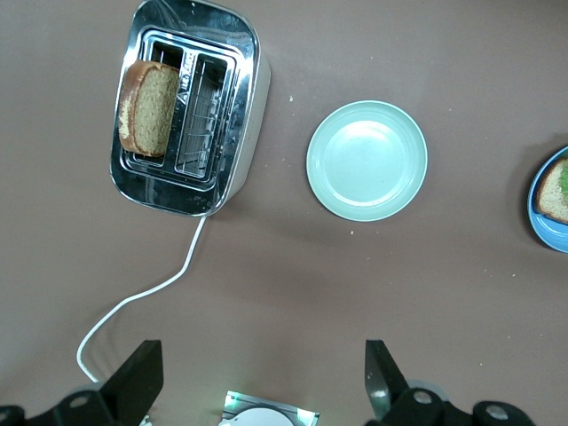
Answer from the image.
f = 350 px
The straight-line distance between the surface at 126,64 and the surface at 147,295 is 42.8 cm.
The range from the camera to the surface at 220,245 is 62.9 cm.
From the lens, the surface at 147,295 is about 65.7 cm away.
When the surface at 126,64 and the surface at 526,249 are compared by camera distance, the farther is the surface at 526,249.
The estimated distance from the surface at 432,274 to the surface at 156,21 is 58.3 cm.
